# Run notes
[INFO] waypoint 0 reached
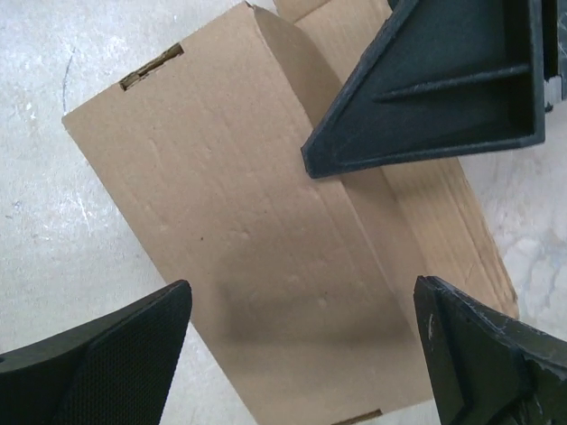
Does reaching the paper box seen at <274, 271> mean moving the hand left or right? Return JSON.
{"answer": "left"}
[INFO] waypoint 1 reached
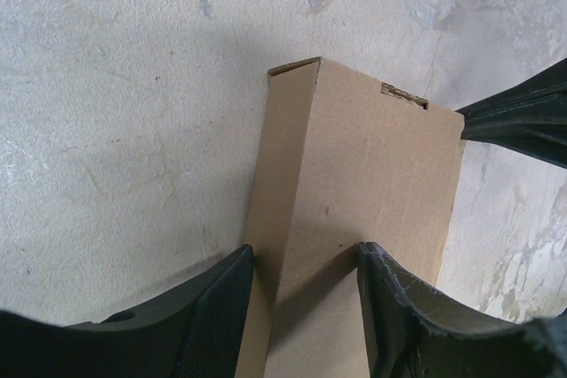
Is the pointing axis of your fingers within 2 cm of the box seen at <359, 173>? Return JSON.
{"answer": false}
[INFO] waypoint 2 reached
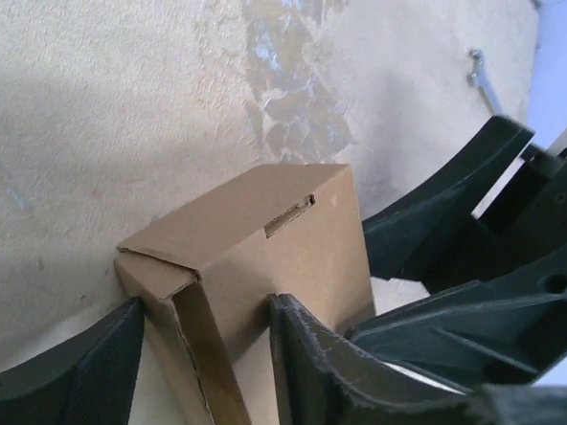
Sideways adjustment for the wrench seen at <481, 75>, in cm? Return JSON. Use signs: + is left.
{"left_cm": -26.8}
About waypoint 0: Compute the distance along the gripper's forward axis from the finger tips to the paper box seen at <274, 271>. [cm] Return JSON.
{"answer_cm": 1.0}
